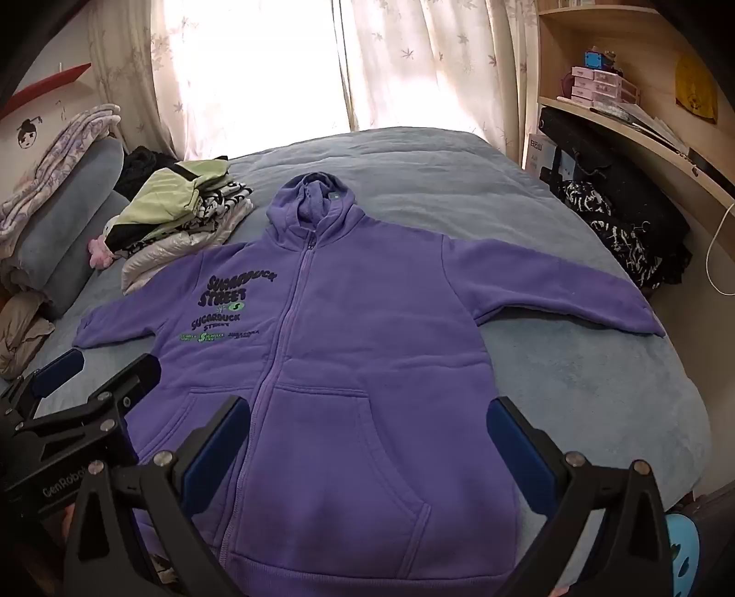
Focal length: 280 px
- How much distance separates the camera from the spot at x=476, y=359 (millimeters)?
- 294 mm.
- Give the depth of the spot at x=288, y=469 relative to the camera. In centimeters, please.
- 22.3 cm.
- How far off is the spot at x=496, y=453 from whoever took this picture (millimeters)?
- 216 mm.
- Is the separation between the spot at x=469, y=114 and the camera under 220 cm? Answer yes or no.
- Yes.
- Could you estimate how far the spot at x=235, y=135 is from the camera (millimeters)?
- 1095 mm.
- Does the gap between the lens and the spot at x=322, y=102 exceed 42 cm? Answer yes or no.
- Yes.
